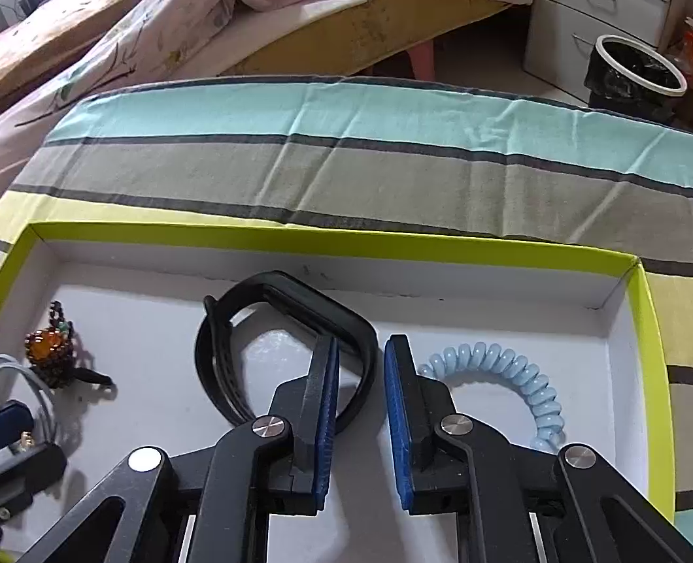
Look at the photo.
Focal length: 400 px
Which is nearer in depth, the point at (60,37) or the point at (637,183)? The point at (637,183).
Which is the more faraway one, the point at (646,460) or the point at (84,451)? The point at (84,451).
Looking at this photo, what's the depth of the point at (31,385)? About 12.3 centimeters.
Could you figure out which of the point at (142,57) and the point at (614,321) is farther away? The point at (142,57).
